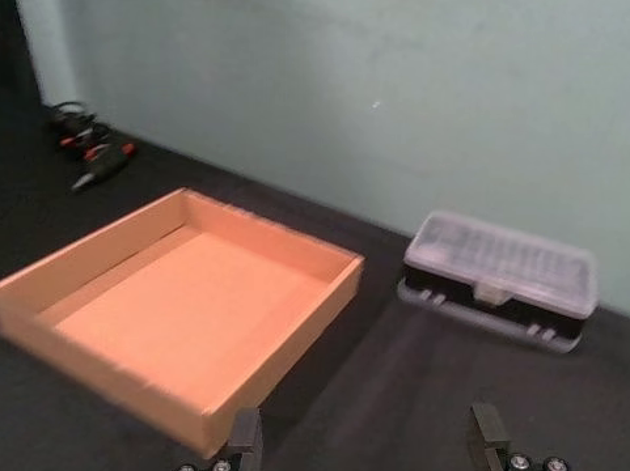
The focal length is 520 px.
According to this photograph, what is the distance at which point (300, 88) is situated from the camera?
871mm

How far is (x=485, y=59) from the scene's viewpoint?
0.697m

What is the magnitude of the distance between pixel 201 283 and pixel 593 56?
1.784 ft

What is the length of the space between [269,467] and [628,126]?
1.979 ft

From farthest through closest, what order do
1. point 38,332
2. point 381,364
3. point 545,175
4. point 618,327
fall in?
1. point 545,175
2. point 618,327
3. point 381,364
4. point 38,332

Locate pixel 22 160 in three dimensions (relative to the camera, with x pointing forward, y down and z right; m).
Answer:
(0.622, -0.090, -0.349)

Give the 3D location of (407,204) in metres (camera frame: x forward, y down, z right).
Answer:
(0.858, -0.051, 0.155)

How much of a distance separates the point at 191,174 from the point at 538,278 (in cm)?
40.9

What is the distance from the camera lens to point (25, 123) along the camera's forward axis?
71.2 cm

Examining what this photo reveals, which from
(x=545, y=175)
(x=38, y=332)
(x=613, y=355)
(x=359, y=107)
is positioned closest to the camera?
(x=38, y=332)

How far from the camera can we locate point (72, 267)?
42.1cm

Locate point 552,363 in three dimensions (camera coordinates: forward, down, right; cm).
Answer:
(41.2, 10.4, 19.4)

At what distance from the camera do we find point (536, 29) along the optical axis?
65.0 centimetres

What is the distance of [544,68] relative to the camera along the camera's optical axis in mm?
663

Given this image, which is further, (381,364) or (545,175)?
(545,175)

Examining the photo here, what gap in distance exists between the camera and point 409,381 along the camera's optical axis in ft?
1.258

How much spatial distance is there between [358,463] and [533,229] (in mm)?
556

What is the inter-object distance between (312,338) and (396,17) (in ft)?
1.737

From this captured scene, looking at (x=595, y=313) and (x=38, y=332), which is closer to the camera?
(x=38, y=332)

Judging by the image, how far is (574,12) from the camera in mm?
620

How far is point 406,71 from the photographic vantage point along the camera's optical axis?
30.05 inches

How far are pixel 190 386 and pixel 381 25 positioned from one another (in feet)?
1.968
